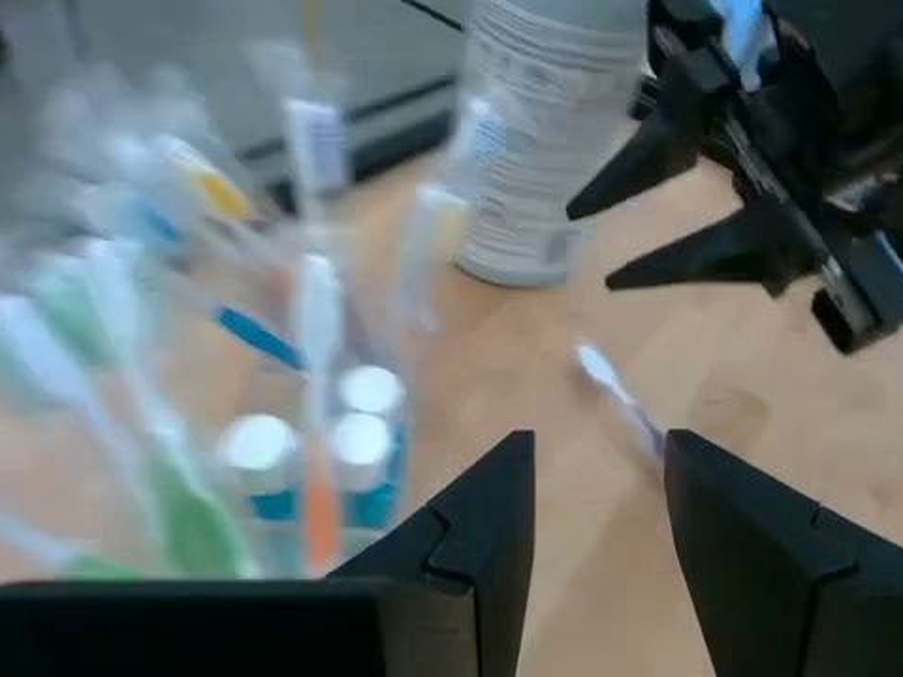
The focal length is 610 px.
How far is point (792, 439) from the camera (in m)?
0.40
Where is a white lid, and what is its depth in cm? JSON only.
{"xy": [358, 442], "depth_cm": 21.8}
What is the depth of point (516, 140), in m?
0.35
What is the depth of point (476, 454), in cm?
33.7
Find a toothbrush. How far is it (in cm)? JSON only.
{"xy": [23, 544], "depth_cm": 25.4}
